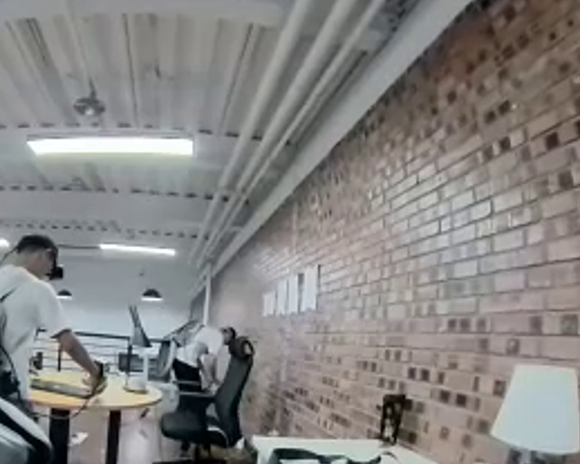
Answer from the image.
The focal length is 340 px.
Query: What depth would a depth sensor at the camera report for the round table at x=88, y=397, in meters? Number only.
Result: 1.26
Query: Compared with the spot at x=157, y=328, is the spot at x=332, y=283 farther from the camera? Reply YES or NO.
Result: NO
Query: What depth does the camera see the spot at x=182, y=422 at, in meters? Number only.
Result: 2.00
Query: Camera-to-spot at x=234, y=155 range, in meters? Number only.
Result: 2.89
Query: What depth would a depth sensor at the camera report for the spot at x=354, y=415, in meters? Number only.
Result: 1.56
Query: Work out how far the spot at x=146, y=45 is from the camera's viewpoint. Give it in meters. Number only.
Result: 2.21
